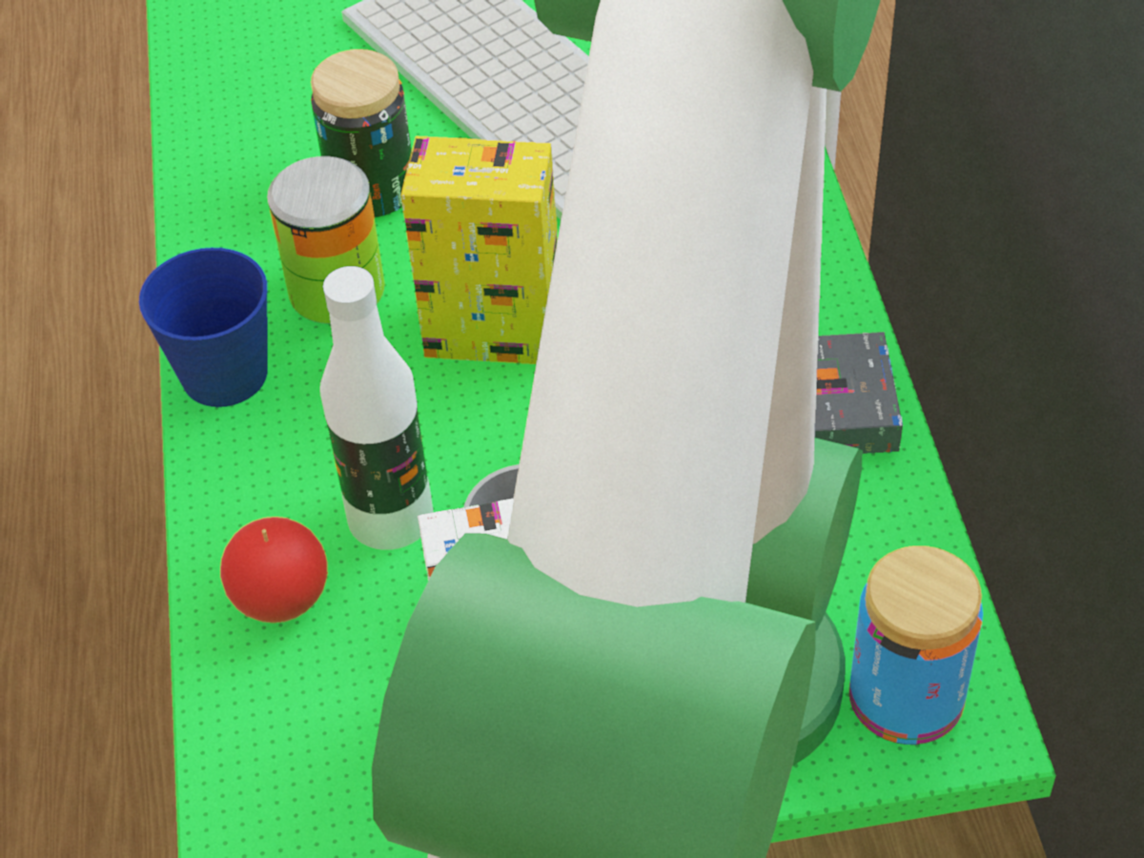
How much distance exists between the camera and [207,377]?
1.416 meters

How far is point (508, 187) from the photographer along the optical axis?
1.347 metres

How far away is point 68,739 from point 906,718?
108.1cm

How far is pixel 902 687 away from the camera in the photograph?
3.914 ft

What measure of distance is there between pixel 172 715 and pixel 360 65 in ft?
2.658

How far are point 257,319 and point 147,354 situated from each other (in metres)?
0.996

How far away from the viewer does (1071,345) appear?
1.594 meters

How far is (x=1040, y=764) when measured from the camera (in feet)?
4.050

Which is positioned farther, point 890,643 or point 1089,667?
point 1089,667

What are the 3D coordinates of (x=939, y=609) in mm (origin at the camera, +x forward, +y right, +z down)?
(1165, 216, 106)

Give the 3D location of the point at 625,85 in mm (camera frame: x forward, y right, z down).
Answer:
(701, 19, -122)

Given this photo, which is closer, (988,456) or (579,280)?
(579,280)

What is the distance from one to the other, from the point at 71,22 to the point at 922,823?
1643mm

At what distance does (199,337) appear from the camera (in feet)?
4.515

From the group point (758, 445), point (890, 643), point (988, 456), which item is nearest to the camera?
point (758, 445)

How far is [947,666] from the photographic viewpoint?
46.30 inches

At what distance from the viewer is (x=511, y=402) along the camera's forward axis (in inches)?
56.81
